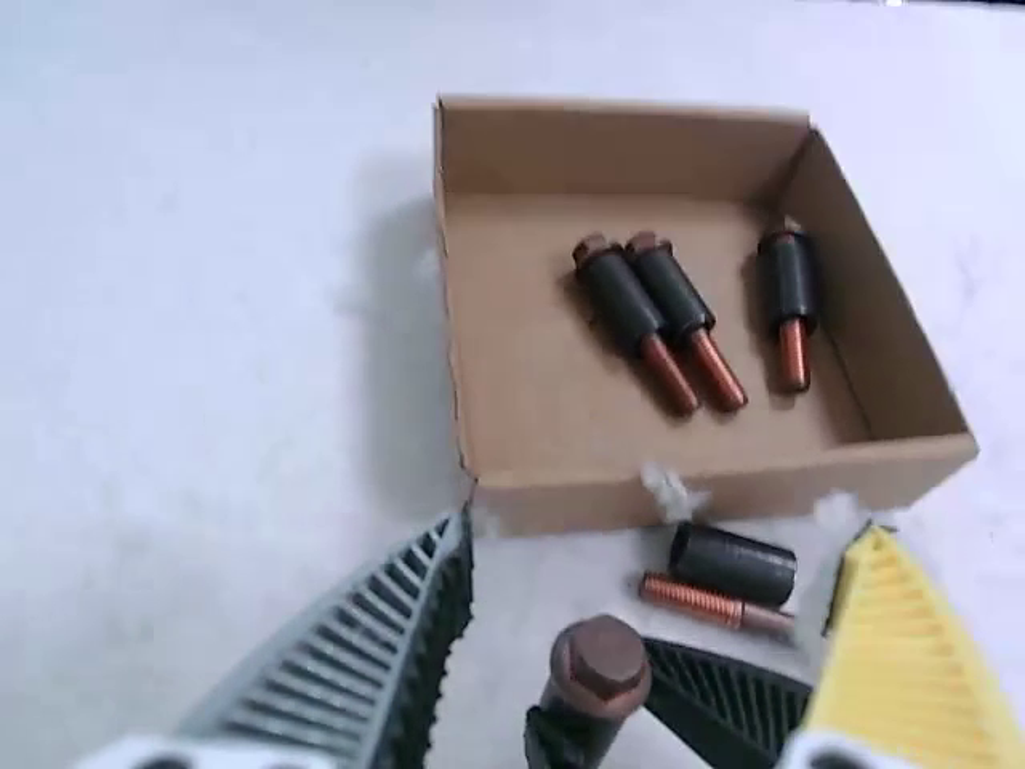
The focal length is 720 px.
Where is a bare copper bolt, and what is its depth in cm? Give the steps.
Position in the image: (724, 609)
Edge pixels: (641, 584), (791, 631)
Size in pixels = √((791 − 641)² + (631 − 584)²) = 157 px
Actual size ≈ 4.6 cm
Distance from the camera = focal length × actual size ÷ size in pixels = 720 × 4.6 ÷ 157 = 21.1 cm
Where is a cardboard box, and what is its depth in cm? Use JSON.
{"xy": [561, 425], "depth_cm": 24.8}
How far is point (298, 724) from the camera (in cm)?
8.1
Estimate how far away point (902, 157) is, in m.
0.36
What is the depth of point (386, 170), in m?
0.31
